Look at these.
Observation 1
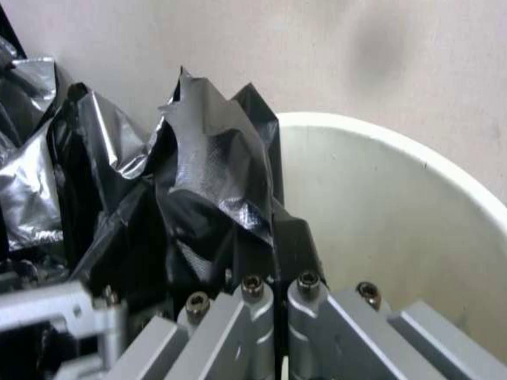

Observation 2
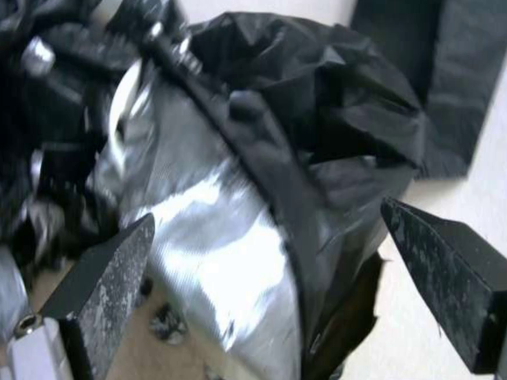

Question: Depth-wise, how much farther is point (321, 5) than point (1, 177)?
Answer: 0.100 meters

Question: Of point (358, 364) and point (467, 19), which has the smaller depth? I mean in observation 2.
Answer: point (467, 19)

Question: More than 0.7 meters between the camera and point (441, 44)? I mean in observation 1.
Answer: nope

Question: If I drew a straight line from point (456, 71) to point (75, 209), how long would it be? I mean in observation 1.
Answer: 0.569 meters

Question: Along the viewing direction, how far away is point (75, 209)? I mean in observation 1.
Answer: 0.427 meters

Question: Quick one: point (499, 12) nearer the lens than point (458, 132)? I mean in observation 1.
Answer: yep

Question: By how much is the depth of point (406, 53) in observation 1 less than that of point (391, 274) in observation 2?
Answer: 0.113 meters

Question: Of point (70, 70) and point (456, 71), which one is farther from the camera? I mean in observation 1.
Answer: point (70, 70)

